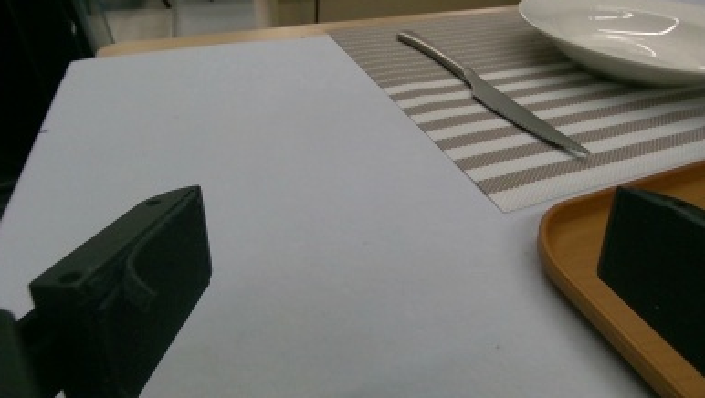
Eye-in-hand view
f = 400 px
I'd like to know the distance between the white plate at (656, 31) and the knife at (494, 92).

22.7 centimetres

depth of the white plate at (656, 31)

38.1 centimetres

Between the knife at (494, 92) and point (557, 243), which is at greater depth?

the knife at (494, 92)

For this image, determine the depth of point (205, 380).

13.5 centimetres

